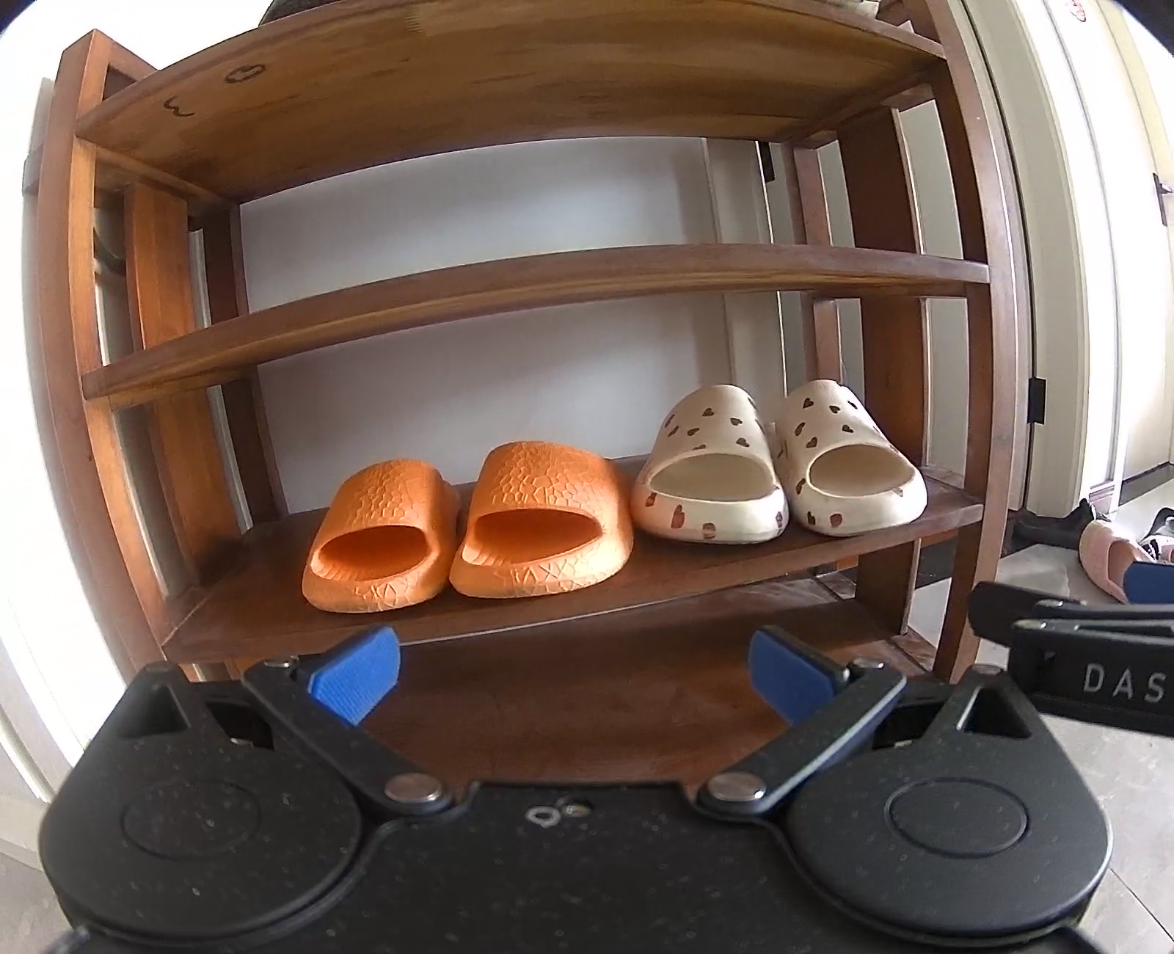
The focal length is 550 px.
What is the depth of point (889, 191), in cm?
38.9
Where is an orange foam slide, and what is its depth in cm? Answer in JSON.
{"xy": [548, 511], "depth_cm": 33.5}
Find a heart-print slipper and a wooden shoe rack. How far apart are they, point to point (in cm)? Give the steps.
Heart-print slipper: at (706, 485), depth ≈ 35.4 cm
Wooden shoe rack: at (352, 84), depth ≈ 27.0 cm
Difference in the image plane ≈ 37.1 cm
Depth difference = 35.4 − 27.0 = 8.4 cm
Total distance = √(difference in the image plane² + depth difference²) = √(37.1² + 8.4²) = 38.0 cm
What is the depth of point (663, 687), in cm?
49.2
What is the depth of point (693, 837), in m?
0.052
